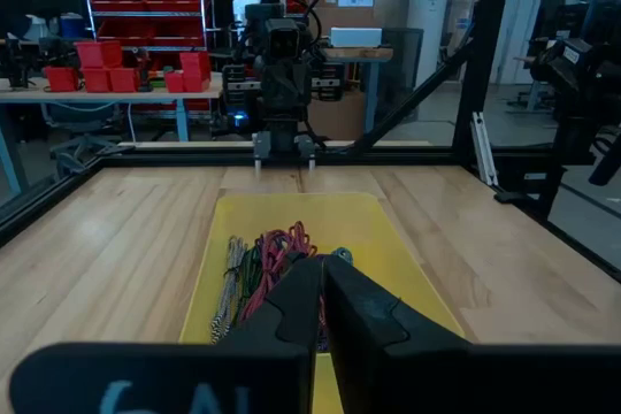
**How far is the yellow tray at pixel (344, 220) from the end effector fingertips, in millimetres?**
approximately 354 millimetres

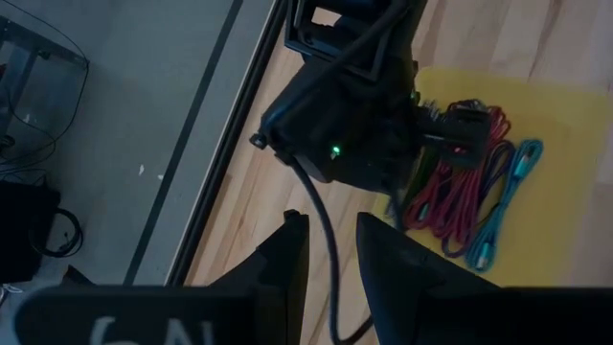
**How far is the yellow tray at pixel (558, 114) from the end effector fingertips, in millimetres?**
approximately 394 millimetres

